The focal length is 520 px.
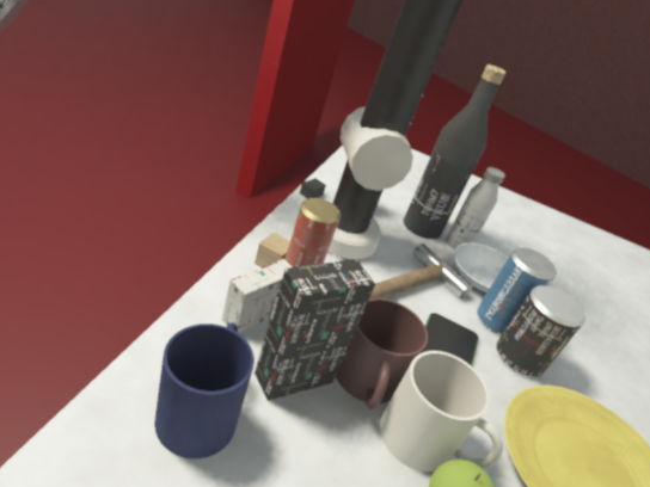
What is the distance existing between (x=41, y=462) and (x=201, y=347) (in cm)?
16.6

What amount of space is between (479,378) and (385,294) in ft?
0.731

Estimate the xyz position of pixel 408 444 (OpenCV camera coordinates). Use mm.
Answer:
(86, 209, 538)

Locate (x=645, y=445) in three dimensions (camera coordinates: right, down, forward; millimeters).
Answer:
(401, 253, 649)

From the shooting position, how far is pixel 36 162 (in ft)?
5.959

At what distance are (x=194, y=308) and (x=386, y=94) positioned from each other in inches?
14.69

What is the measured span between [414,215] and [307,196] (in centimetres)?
19.2

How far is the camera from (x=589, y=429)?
66.1cm

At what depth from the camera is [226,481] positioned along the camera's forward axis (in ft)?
1.597

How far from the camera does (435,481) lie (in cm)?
50.2

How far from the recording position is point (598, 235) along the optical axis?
1.136 metres

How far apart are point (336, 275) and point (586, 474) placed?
15.24 inches

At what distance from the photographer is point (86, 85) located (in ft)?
7.817

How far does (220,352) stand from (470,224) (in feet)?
1.754

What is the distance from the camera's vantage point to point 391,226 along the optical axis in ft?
3.062

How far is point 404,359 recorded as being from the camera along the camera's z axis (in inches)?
22.20

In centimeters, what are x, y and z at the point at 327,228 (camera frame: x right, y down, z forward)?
(0.4, -1.9, 65.0)

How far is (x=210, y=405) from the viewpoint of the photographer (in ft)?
1.469
